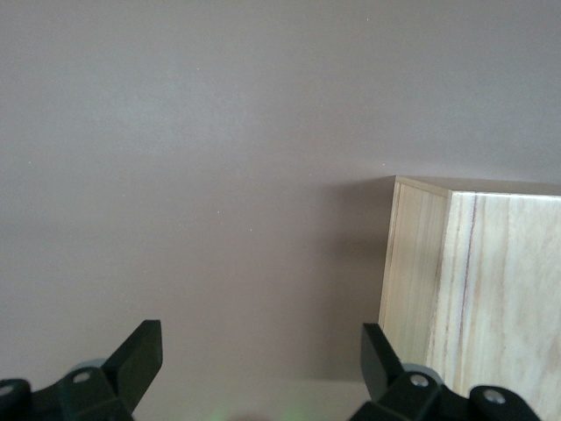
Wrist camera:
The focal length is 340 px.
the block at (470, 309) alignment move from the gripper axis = Right: 23.9 centimetres, then down: 7.6 centimetres.
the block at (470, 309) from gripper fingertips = 35.0 centimetres.
